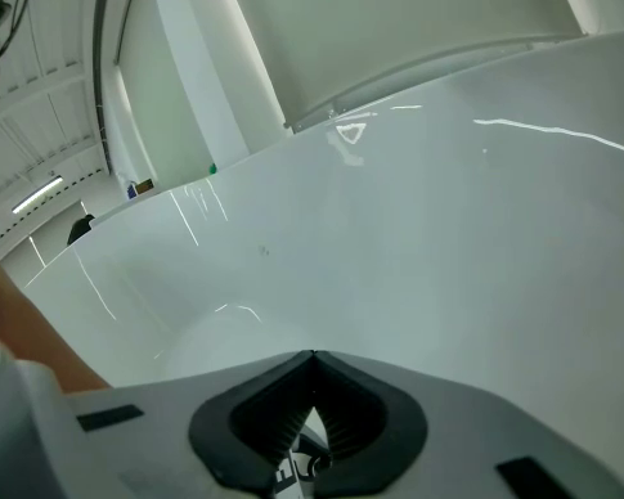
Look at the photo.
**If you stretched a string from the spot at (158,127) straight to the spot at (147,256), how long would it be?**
105.9 centimeters

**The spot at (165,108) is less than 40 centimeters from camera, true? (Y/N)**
N

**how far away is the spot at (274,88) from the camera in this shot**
47.6 centimeters

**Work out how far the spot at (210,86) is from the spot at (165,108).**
85.7 centimeters

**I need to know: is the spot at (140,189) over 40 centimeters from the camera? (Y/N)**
Y

